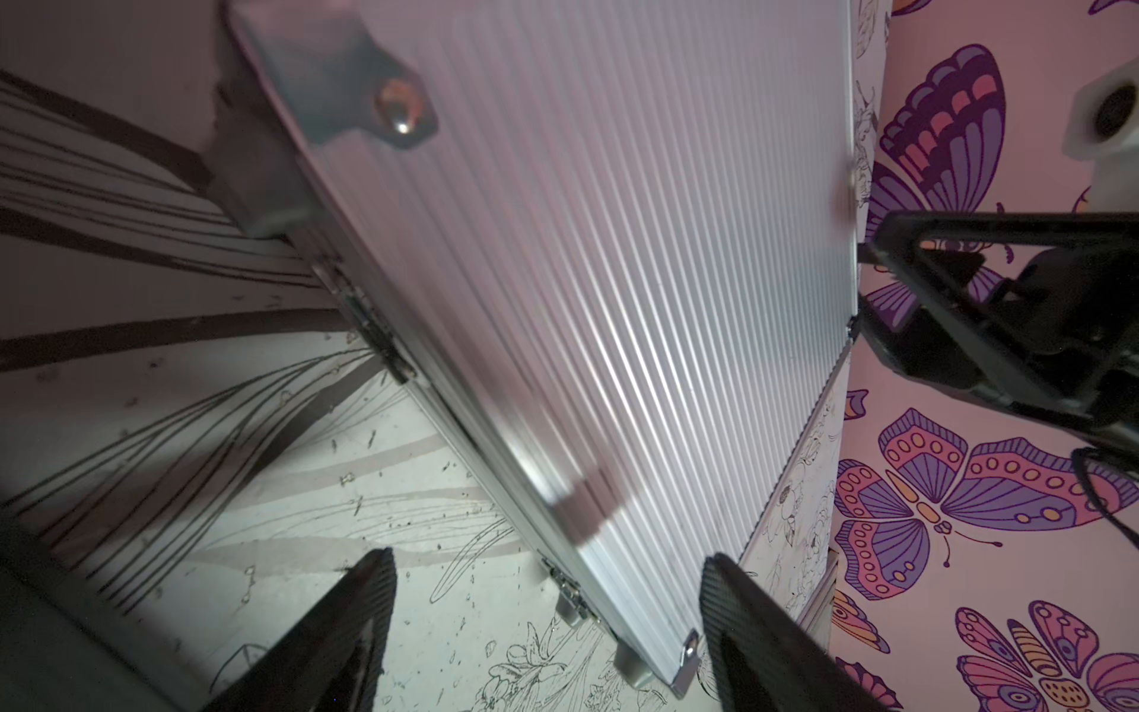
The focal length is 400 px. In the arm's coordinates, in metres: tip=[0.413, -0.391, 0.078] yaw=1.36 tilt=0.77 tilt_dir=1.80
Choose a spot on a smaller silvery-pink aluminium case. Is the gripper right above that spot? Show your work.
Smaller silvery-pink aluminium case: at (615, 277)
Where the gripper would land: (439, 481)
Offset right in the image ~ 0.018 m
Offset up in the image ~ 0.065 m
Image right, in the arm's axes = (cos(yaw), sin(yaw)) = (cos(1.36), sin(1.36)) = (0.209, 0.978)
Image up, in the arm's axes = (-sin(yaw), cos(yaw)) = (-0.978, 0.209)
Move = offset right * image right + offset up * image up = 0.018 * (0.209, 0.978) + 0.065 * (-0.978, 0.209) = (-0.060, 0.031) m
Goal = tip + move = (0.413, -0.391) + (-0.060, 0.031) = (0.353, -0.360) m
Length of the move = sqrt((-0.060)**2 + 0.031**2) = 0.068 m
Lined up (within 0.02 m)? 0.068 >= 0.02, so no
